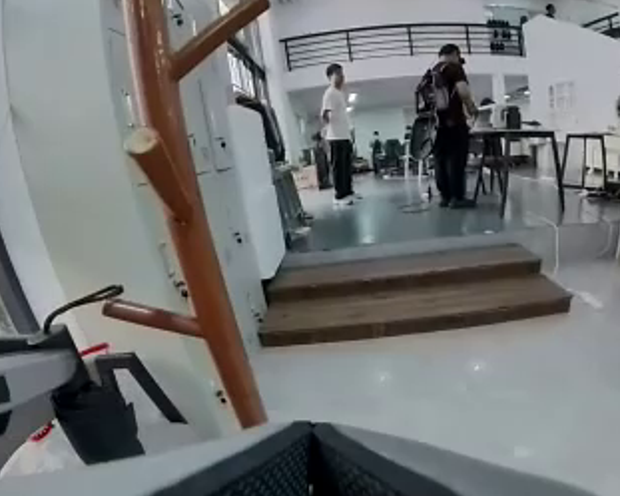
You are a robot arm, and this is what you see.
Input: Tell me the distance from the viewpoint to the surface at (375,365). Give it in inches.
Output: 52.1 inches
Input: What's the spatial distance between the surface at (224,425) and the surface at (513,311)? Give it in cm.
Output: 152.7 centimetres
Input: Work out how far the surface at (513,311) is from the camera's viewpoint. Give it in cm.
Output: 141.2 centimetres
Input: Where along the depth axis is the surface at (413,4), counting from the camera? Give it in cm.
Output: 494.6 centimetres
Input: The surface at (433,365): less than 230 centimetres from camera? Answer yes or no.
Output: yes
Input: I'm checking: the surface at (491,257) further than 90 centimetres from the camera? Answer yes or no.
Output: yes
